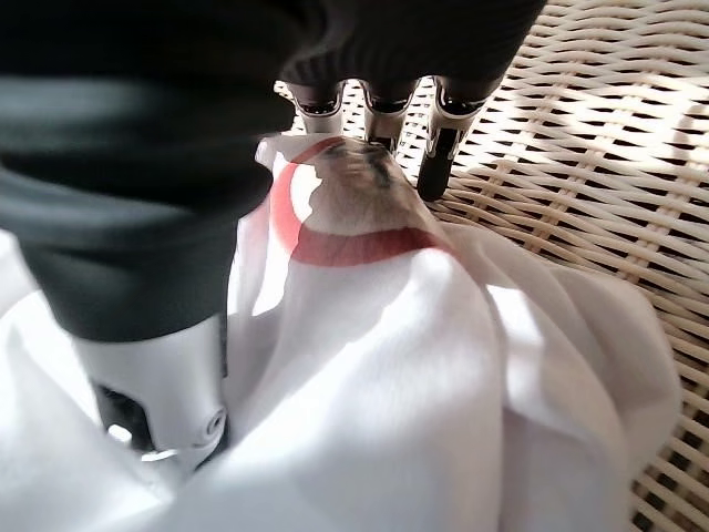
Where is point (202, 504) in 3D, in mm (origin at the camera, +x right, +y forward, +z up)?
(-34, 87, -55)

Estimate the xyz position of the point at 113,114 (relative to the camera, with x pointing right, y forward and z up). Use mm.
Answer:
(-29, 46, 22)

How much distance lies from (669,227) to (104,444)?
0.235 m

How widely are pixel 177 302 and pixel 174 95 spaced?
35 millimetres

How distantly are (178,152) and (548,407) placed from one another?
0.340 ft

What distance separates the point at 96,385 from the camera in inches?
2.83

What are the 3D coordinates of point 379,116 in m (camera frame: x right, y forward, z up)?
(0.015, 0.130, 0.062)

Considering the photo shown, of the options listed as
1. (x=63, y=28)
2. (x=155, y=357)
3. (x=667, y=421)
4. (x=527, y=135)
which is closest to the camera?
(x=63, y=28)

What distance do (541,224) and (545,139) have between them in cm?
4.6

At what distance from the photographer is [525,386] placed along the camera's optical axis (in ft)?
0.310

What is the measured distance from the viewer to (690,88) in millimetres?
153

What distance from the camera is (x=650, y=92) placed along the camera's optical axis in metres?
0.159

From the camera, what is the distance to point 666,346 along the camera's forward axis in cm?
11.4

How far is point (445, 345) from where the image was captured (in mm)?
90

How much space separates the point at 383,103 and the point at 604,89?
0.125 meters

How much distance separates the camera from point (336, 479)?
0.079 metres

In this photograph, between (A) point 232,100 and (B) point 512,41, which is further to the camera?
(B) point 512,41

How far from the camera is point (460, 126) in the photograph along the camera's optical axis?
11.8 centimetres

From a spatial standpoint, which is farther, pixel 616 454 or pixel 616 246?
pixel 616 246

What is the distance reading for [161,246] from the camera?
0.058m

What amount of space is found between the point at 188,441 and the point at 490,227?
0.497ft

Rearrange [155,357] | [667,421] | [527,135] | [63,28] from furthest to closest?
[527,135] > [667,421] > [155,357] > [63,28]

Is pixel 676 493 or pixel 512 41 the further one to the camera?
pixel 676 493
